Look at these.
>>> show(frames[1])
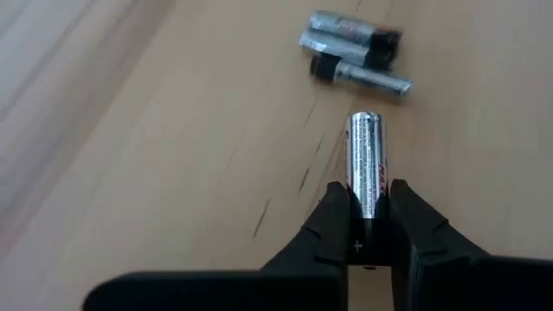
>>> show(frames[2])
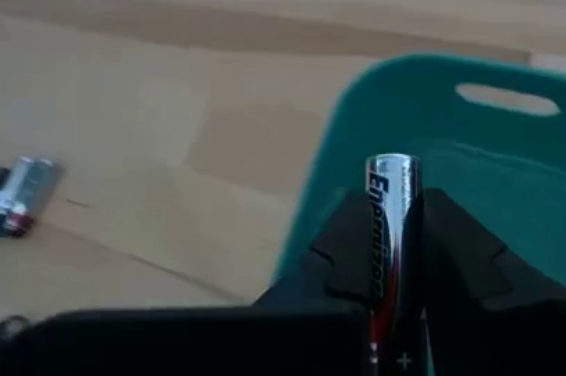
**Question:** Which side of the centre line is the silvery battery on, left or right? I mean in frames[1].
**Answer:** right

